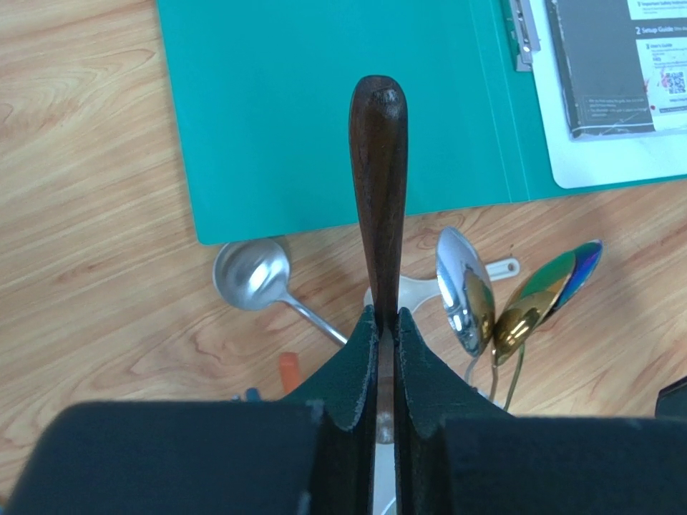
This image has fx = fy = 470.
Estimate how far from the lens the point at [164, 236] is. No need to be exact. Around 0.31 meters
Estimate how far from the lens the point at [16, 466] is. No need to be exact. Around 0.28 meters
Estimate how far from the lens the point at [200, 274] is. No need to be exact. Around 0.31 meters
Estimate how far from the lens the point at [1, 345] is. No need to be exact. Around 0.29 meters
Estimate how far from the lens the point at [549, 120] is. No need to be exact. Around 0.38 meters
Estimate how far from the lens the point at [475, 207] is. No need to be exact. Around 0.36 meters
